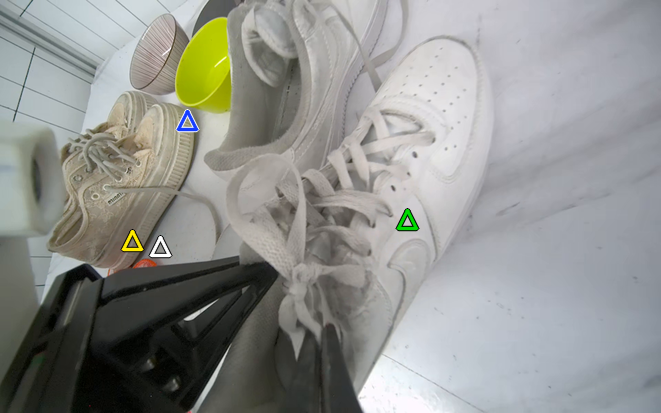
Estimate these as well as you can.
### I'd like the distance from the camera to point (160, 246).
13.7in, roughly.

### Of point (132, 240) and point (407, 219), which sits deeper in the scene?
My answer is point (132, 240).

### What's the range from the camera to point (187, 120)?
I'd say 13.4in.

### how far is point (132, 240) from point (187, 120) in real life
Just about 7.2in.

